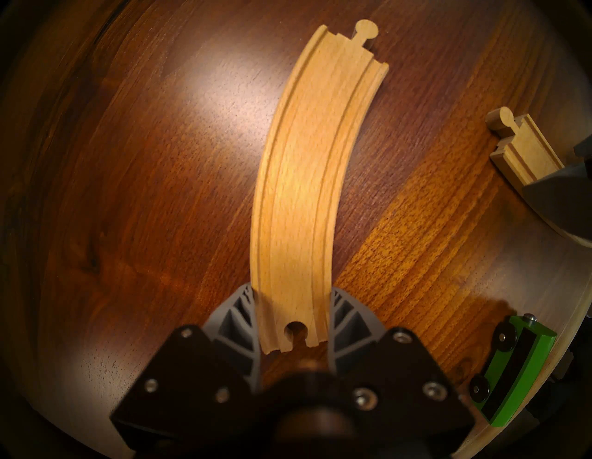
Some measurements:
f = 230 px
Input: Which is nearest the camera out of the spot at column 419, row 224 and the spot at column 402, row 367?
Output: the spot at column 402, row 367
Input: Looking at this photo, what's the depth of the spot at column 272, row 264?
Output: about 109 mm
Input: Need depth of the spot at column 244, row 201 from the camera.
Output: about 116 mm
